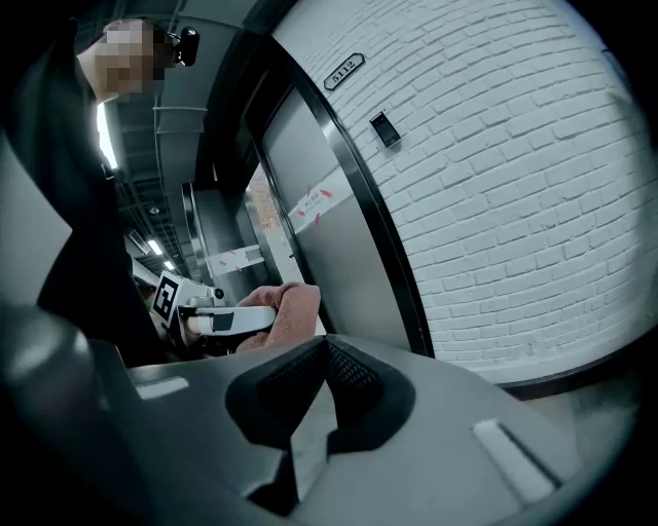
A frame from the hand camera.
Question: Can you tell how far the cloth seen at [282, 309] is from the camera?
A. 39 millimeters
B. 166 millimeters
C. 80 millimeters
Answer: B

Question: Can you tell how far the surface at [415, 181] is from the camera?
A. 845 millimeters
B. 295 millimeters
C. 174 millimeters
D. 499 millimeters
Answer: D

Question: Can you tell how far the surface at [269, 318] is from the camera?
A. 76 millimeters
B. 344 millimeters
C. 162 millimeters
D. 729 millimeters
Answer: C

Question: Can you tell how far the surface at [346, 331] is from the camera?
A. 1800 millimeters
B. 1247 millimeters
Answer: B

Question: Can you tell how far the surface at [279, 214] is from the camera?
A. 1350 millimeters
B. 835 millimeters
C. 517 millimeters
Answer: A

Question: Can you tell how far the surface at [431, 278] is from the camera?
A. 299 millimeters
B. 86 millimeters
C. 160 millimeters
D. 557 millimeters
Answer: D

